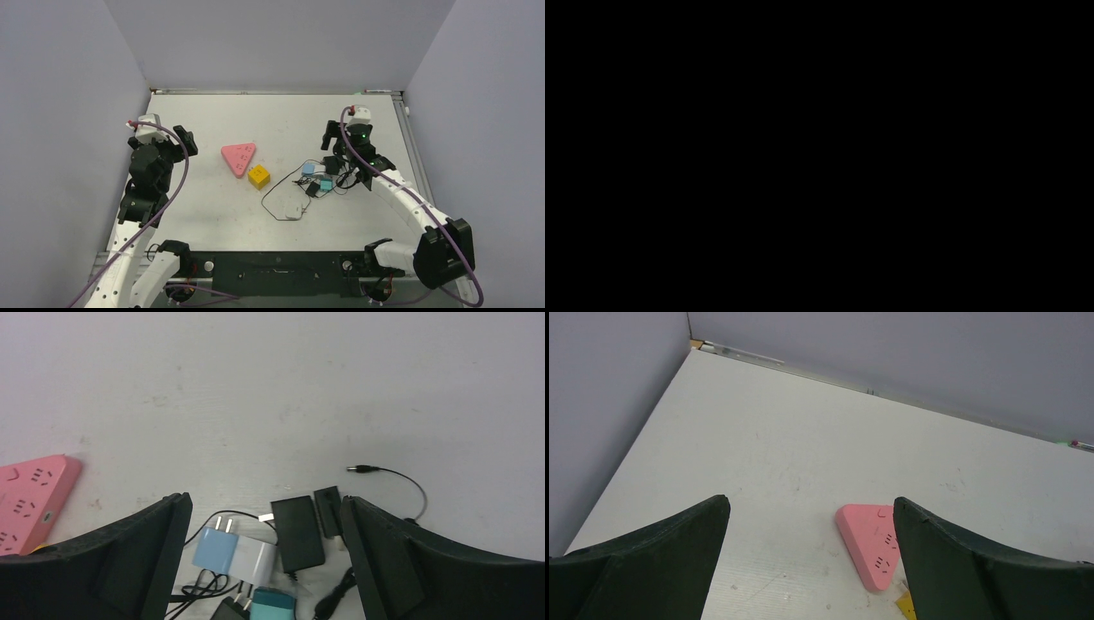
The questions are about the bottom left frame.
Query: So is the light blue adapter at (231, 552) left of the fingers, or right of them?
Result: left
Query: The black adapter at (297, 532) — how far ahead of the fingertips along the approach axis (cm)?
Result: ~4.9 cm
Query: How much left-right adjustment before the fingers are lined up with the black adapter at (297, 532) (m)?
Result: right: 0.031 m
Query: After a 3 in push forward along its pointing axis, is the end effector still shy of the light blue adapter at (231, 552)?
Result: no
